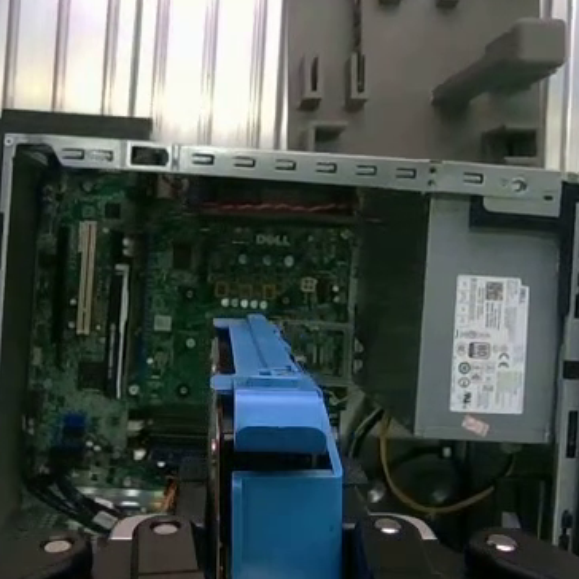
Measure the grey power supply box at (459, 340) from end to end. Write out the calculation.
Actual size ~ 13.7 cm
Edges: (455, 438), (467, 198)
Size in the image = sqrt((467 - 455)**2 + (438 - 198)**2) = 240 px
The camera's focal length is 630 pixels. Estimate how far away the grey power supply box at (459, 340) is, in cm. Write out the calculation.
Depth = focal length * actual size / size in the image = 630 * 13.7 / 240 = 36.0 cm
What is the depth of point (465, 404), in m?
0.357
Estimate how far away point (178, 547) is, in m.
0.109
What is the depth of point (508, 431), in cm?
35.9
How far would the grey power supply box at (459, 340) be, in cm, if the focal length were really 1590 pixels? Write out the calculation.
Depth = focal length * actual size / size in the image = 1590 * 13.7 / 240 = 90.8 cm
